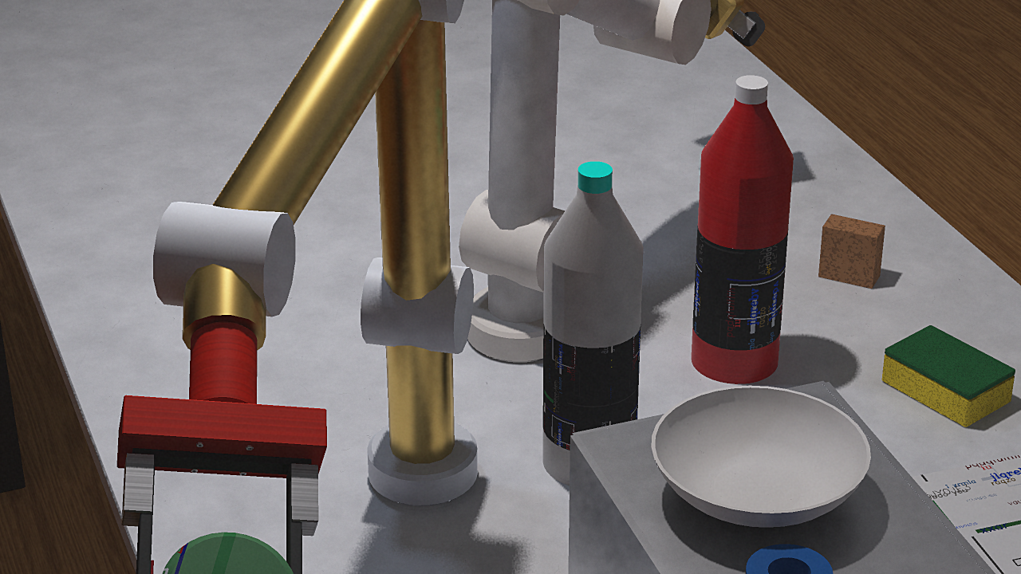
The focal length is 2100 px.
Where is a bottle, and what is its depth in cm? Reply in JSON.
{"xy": [589, 318], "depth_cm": 184.6}
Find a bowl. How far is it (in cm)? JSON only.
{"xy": [760, 454], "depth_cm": 171.0}
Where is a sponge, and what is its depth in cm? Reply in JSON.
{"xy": [948, 375], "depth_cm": 203.1}
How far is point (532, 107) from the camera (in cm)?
200.5
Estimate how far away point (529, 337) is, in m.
2.11
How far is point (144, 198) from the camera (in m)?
2.42
